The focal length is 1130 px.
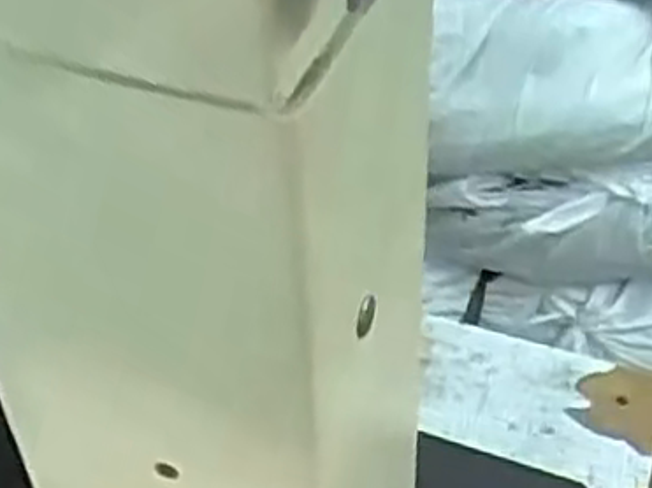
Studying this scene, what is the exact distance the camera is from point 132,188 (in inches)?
14.84

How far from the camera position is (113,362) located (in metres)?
0.442

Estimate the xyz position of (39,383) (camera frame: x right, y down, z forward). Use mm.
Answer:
(-112, 56, 469)

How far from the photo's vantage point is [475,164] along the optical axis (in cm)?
131.9

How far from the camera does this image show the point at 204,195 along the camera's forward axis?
0.367 meters

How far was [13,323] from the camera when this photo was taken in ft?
1.469

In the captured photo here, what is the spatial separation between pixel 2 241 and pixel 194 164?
96 mm

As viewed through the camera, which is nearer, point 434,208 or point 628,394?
point 628,394

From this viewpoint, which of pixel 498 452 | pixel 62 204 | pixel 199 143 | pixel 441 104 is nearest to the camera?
pixel 199 143

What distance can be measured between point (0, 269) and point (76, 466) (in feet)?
0.361

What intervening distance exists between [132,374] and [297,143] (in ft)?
0.473

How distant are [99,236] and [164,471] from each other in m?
0.124

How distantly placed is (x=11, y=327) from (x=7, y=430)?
7.4 cm

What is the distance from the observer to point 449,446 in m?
0.786

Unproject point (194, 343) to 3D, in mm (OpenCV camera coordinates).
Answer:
(-47, 36, 420)

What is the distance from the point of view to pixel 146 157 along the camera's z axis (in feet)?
1.198

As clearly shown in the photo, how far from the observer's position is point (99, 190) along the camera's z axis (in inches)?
15.13

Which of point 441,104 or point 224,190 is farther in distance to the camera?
point 441,104

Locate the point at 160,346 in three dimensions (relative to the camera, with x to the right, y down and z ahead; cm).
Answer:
(-5.9, 3.8, 42.7)

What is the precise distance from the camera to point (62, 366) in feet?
1.492

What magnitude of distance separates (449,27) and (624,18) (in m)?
0.193

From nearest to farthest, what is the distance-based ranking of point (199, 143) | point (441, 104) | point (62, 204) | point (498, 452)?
1. point (199, 143)
2. point (62, 204)
3. point (498, 452)
4. point (441, 104)

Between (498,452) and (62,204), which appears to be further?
(498,452)
